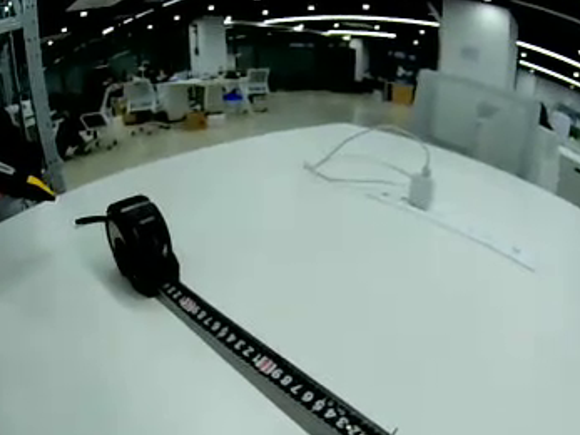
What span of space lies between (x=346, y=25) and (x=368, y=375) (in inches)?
251.56

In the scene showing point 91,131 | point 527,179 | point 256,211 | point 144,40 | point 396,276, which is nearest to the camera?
point 396,276

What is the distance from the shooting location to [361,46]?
5.630m

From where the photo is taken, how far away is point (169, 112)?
155.55 inches

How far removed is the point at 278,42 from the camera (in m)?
5.474

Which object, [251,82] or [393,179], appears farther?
[251,82]

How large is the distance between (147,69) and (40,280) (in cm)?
543.5

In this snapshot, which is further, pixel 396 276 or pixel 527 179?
pixel 527 179

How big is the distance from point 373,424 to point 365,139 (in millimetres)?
885

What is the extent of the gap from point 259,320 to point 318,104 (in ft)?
16.411

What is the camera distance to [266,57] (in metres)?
5.473

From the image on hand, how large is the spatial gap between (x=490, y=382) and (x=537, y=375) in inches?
2.42

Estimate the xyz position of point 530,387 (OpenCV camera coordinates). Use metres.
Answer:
(0.215, 0.127, 0.228)

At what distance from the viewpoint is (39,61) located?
769 mm

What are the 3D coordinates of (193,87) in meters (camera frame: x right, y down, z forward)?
(-1.119, -1.648, 4.072)

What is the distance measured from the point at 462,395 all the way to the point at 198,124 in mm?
4072

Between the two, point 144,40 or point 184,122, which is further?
point 144,40

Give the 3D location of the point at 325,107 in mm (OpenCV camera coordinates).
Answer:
(508, -1541, 4781)

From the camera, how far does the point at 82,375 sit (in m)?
0.213

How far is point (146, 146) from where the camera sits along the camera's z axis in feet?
10.989

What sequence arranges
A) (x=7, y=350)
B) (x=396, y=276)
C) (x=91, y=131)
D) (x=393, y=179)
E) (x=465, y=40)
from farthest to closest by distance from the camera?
(x=465, y=40)
(x=91, y=131)
(x=393, y=179)
(x=396, y=276)
(x=7, y=350)

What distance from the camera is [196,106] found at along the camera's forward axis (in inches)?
160.11

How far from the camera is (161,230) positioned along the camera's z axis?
1.006 feet
